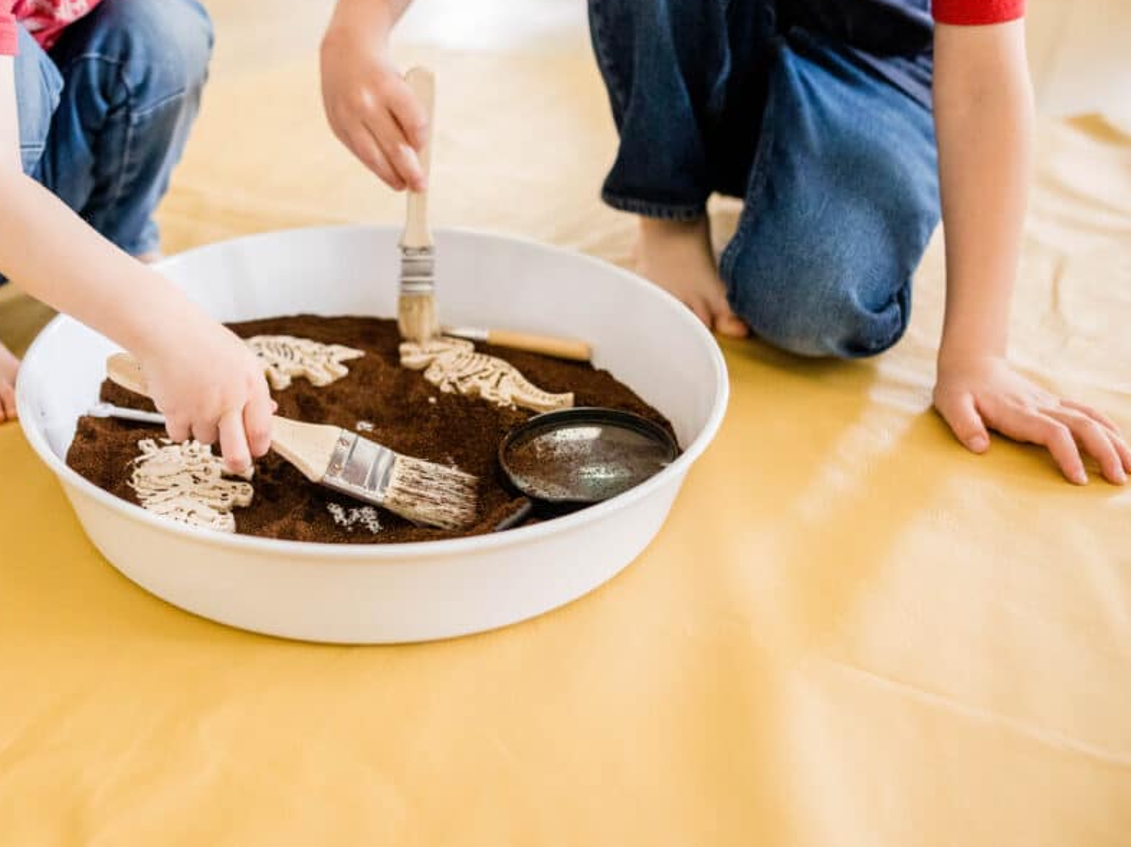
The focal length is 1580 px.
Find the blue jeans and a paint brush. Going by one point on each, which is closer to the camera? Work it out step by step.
Blue jeans: pixel (64, 144), depth: about 104.5 cm
Paint brush: pixel (346, 462), depth: about 82.9 cm
Compare the depths: 82.9 < 104.5
Closer to the camera: paint brush
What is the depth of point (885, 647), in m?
0.79
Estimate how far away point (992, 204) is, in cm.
92.7
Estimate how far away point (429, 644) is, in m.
0.80
